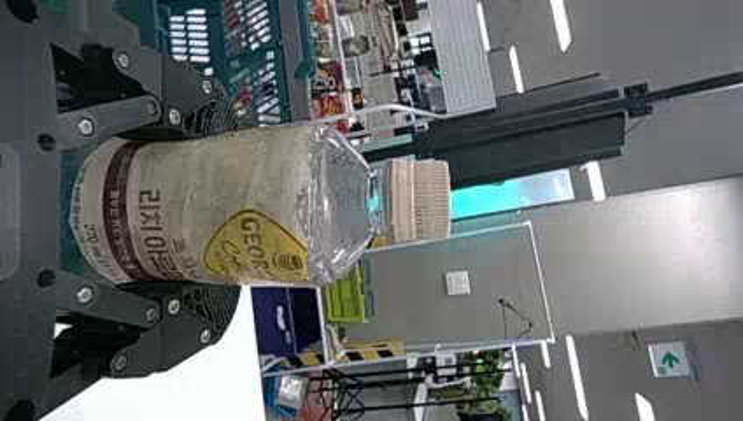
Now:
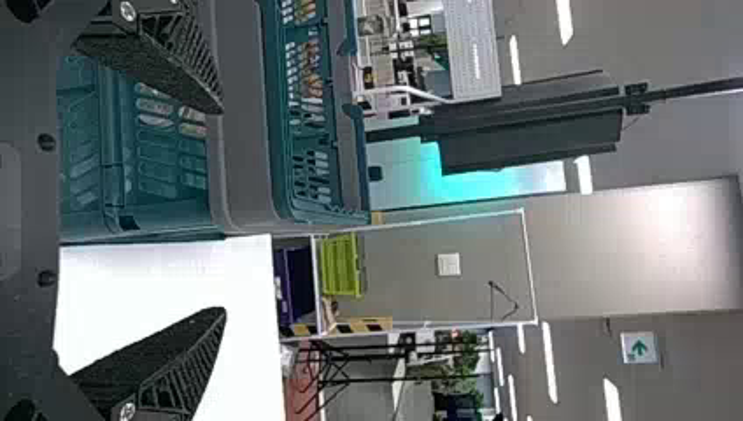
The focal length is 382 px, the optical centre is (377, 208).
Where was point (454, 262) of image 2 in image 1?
[463, 280]
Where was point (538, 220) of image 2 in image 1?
[547, 231]
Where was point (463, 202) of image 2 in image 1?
[470, 217]
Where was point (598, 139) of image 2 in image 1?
[601, 144]
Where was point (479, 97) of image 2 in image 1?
[472, 110]
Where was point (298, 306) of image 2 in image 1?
[303, 335]
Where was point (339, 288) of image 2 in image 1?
[344, 314]
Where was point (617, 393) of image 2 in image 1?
[650, 407]
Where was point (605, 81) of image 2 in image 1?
[603, 85]
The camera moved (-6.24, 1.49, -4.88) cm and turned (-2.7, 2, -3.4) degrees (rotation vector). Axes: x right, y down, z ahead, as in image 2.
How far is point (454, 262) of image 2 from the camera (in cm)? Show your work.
In image 1: (463, 280)
Lens distortion: small
Without the rotation = (463, 280) rotated by (2.7, -2, 3.4) degrees = (445, 266)
Parallax in x = 445 - 454 = -9 px, too small to triangulate
Depth ~ 208.3 cm
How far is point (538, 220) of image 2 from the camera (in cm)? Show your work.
In image 1: (547, 231)
Lens distortion: small
Without the rotation = (547, 231) rotated by (2.7, -2, 3.4) degrees = (530, 222)
Parallax in x = 530 - 538 = -8 px, too small to triangulate
Depth ~ 208.6 cm
